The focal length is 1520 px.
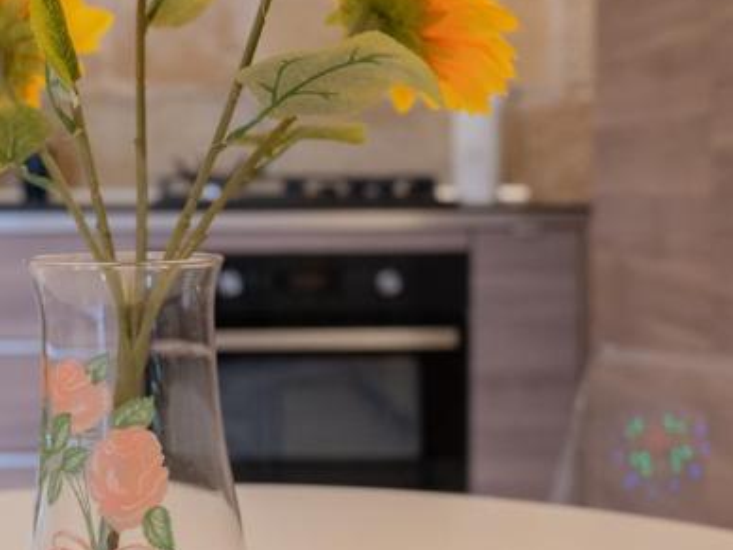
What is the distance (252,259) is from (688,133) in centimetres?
88

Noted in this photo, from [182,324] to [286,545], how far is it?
392 mm

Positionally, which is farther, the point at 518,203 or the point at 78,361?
the point at 518,203

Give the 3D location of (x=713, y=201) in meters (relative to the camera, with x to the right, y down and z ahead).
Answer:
(0.50, -0.11, 2.27)

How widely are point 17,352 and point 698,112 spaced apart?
4.27ft

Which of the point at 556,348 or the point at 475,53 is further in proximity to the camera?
the point at 556,348

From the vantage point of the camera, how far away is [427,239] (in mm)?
2914

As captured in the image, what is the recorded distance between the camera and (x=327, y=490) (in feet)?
3.90

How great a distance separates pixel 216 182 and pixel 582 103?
2.79ft

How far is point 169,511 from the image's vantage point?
24.7 inches

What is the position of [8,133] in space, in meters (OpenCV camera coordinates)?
(-0.16, -0.06, 0.69)

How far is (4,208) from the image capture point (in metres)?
2.80

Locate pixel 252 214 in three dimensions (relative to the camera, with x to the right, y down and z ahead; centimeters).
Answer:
(-21, -11, 285)

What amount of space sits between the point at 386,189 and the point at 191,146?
0.47 meters

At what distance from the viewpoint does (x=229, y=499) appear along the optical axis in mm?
654

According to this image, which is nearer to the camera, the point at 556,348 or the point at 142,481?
the point at 142,481

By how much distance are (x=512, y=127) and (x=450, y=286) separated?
65cm

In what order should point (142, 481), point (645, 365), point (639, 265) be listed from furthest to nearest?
point (639, 265)
point (645, 365)
point (142, 481)

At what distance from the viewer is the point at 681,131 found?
7.94 ft

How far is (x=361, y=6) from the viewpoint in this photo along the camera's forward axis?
698mm

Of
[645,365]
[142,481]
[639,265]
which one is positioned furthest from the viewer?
[639,265]

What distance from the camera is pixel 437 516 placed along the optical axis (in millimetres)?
1084

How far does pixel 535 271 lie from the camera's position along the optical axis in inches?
117
